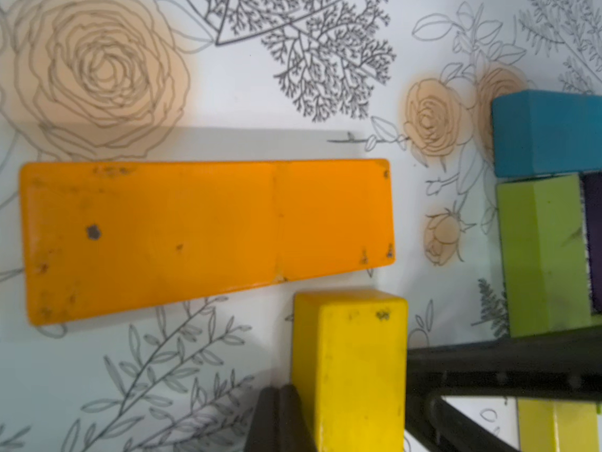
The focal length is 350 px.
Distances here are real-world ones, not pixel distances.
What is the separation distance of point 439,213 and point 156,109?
9.9 centimetres

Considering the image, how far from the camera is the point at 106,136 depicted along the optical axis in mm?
78

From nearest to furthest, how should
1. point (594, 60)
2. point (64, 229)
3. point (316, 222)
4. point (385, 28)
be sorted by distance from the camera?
point (64, 229), point (316, 222), point (385, 28), point (594, 60)

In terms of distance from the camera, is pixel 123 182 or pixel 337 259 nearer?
pixel 123 182

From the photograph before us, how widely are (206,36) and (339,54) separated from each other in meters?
0.042

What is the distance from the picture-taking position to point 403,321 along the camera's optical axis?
10.0 cm

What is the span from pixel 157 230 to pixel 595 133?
0.567 feet

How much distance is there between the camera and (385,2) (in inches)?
4.58

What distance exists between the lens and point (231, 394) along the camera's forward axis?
0.095 meters

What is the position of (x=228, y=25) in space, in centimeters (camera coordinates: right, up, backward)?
(-1.9, 5.0, -9.1)

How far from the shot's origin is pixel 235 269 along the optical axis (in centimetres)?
8.1

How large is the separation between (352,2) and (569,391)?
0.380 ft

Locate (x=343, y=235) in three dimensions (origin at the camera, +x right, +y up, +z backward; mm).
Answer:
(11, -2, -95)

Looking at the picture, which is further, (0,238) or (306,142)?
(306,142)

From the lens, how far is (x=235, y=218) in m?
0.081

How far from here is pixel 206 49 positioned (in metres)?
0.088

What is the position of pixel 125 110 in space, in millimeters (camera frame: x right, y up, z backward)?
(-41, 26, -79)

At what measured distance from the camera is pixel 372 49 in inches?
4.50

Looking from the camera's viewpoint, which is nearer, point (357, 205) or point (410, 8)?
point (357, 205)

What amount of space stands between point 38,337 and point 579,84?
228 mm

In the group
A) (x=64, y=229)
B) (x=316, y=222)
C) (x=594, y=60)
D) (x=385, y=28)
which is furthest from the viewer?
(x=594, y=60)

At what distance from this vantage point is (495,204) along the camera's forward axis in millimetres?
146

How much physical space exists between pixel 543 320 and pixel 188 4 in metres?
0.153
